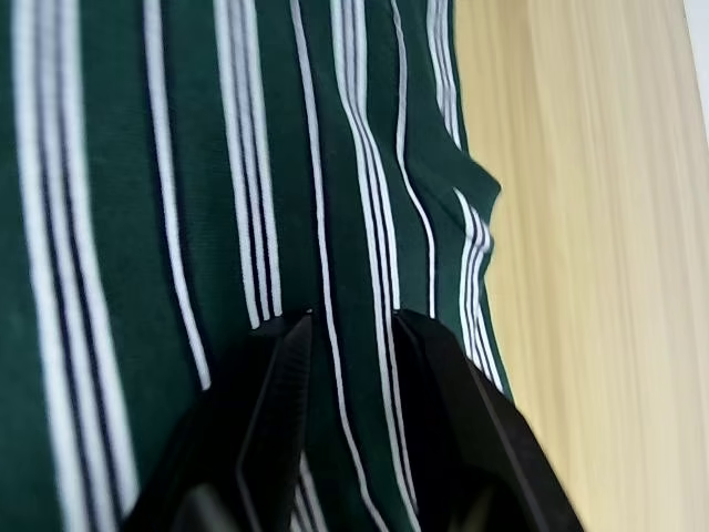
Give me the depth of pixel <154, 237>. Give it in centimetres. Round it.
8
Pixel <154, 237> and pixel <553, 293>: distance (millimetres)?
204
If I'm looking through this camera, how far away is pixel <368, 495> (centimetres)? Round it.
11
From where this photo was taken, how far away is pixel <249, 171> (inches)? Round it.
4
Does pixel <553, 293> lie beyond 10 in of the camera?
nope
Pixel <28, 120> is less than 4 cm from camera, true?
nope
